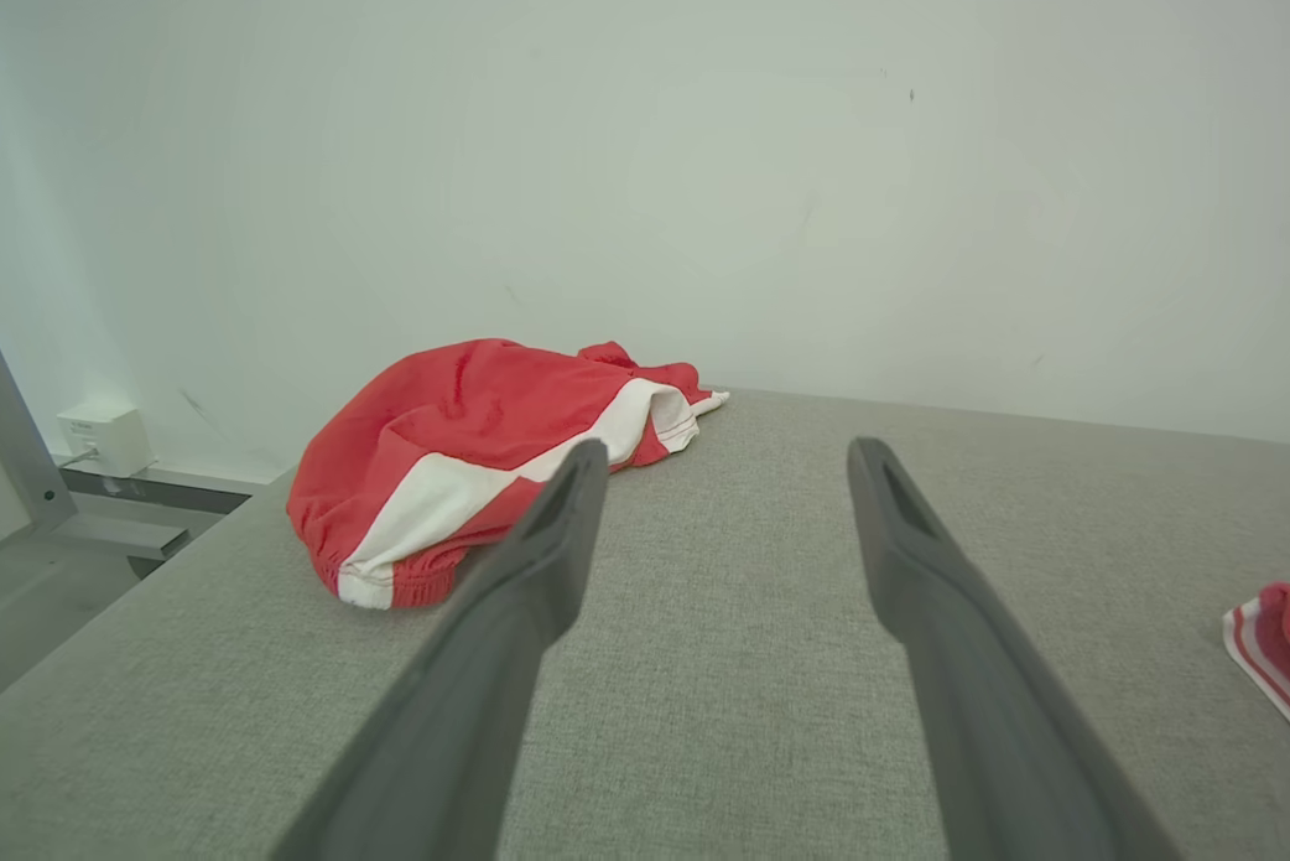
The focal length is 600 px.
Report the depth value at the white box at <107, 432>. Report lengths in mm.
About 772 millimeters.
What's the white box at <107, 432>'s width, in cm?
Approximately 10 centimeters.
